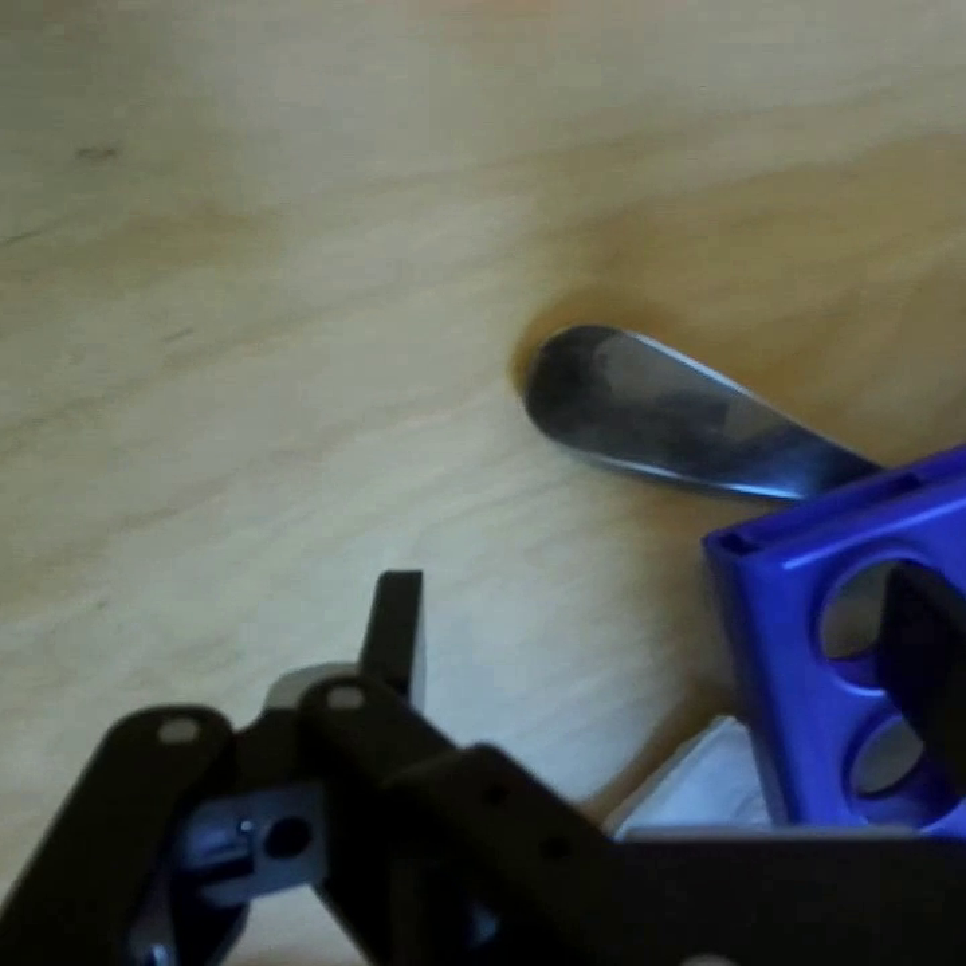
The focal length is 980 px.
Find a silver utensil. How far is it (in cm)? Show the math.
Location: (674, 408)
Opposite edges: (682, 483), (720, 374)
Span in pixels = sqrt((720 - 682)^2 + (483 - 374)^2) = 115 px
Real span ≈ 2.3 cm
Distance = focal length * real span / span in pixels = 980 * 2.3 / 115 = 19.6 cm
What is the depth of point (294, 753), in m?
0.114
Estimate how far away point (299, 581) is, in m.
0.194
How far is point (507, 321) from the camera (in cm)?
18.1
